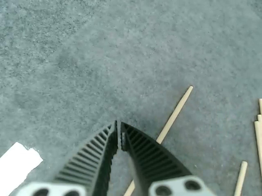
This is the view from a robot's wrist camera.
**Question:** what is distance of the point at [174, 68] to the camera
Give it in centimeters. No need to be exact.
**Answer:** 22cm

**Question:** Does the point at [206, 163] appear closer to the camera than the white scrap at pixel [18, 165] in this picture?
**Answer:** no

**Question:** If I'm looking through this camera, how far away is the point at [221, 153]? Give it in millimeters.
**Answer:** 217mm

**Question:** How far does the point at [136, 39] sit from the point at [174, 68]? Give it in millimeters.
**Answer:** 56mm

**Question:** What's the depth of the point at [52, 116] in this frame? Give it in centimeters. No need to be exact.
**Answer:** 18cm

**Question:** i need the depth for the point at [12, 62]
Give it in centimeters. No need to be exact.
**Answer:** 18cm

